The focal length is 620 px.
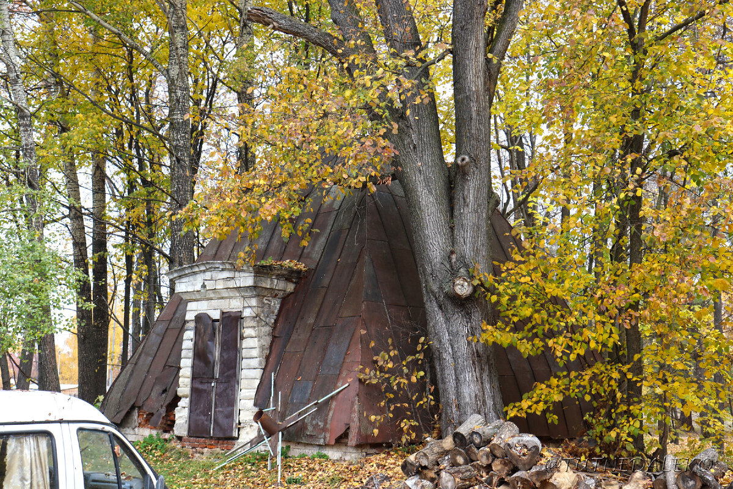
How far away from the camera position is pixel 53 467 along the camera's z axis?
4.08m

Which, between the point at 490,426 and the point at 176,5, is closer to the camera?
the point at 490,426

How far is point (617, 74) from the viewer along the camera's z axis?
8.59m

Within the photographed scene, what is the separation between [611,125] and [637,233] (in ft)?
5.15

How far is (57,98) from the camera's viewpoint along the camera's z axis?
16.9 meters

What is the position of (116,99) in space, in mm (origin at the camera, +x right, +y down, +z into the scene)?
(-7598, -4399, 18781)

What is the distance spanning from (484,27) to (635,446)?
21.2ft

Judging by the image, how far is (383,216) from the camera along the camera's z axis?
10664 millimetres

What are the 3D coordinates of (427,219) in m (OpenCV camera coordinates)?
(0.83, -0.33, 8.31)

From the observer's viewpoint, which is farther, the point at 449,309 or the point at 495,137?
the point at 495,137

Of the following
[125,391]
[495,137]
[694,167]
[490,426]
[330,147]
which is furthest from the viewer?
[495,137]

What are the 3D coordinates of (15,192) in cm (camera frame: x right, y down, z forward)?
(-641, -94, 1127)

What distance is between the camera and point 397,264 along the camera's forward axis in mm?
10102

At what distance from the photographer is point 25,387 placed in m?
21.7

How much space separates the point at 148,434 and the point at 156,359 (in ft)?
4.81

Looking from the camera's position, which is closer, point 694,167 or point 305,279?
point 694,167

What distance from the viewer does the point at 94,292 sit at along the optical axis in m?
18.0

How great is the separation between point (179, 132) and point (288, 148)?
5120mm

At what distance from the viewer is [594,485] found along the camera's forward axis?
5.69 m

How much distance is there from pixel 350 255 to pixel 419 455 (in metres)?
4.27

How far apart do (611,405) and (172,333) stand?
801 cm

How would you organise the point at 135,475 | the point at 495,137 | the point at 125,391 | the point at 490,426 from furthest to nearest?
the point at 495,137, the point at 125,391, the point at 490,426, the point at 135,475

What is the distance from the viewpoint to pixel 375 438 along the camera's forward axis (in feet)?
27.1
